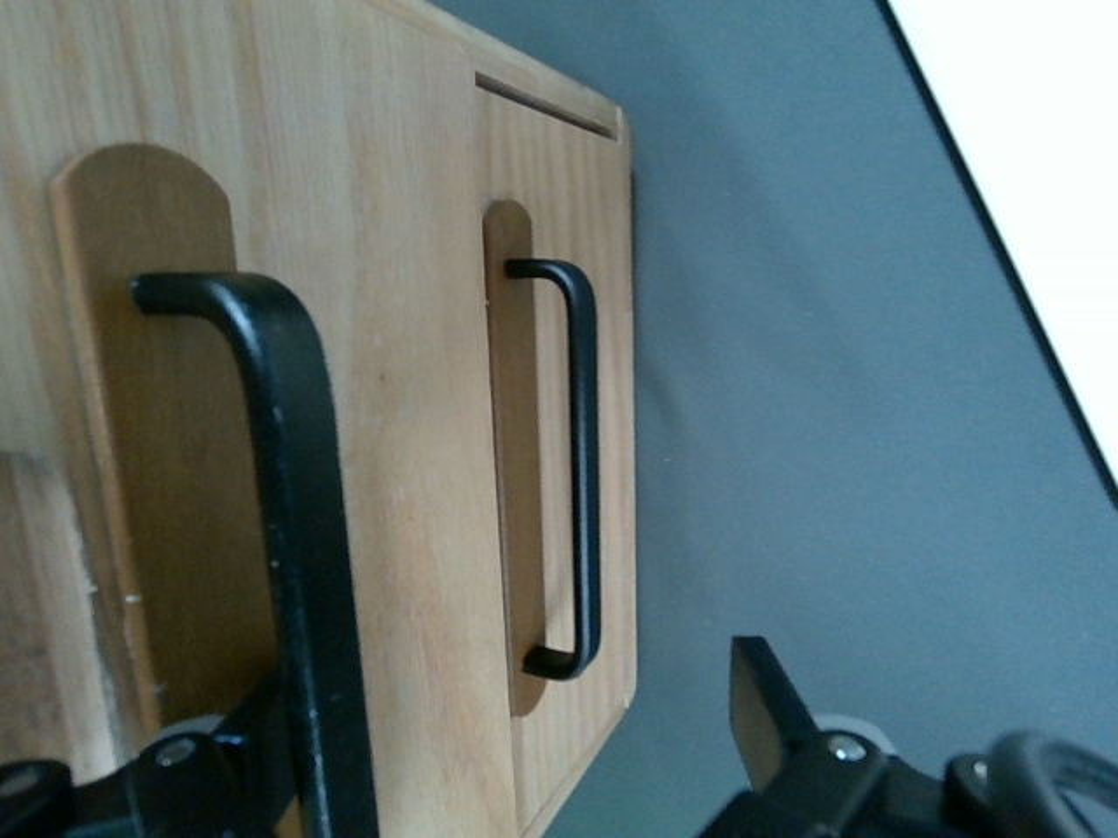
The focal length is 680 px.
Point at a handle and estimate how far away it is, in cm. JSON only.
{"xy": [257, 315], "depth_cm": 10.2}
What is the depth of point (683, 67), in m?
0.335
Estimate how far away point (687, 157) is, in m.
0.344
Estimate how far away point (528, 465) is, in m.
0.273
